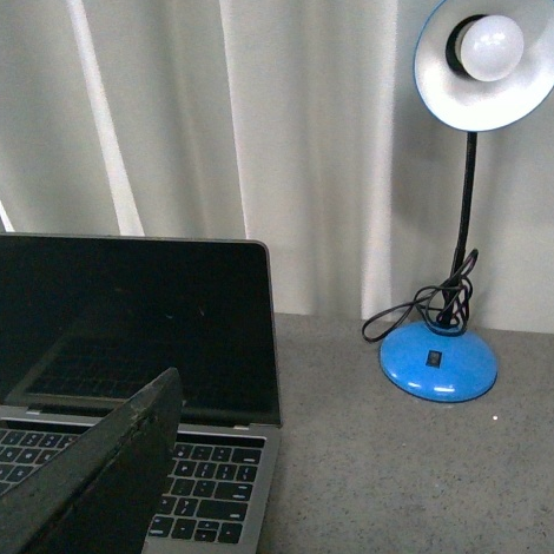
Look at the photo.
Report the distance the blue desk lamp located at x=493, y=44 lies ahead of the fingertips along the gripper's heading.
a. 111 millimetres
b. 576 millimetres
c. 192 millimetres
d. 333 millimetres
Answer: d
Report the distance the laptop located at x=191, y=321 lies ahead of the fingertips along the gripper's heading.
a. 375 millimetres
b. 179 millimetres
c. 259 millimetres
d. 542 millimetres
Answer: c
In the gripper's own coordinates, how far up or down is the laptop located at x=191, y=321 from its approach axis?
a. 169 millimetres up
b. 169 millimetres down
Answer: b
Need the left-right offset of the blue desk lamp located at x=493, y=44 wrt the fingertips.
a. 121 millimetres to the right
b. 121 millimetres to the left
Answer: a
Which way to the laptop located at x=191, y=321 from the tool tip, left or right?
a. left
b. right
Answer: a
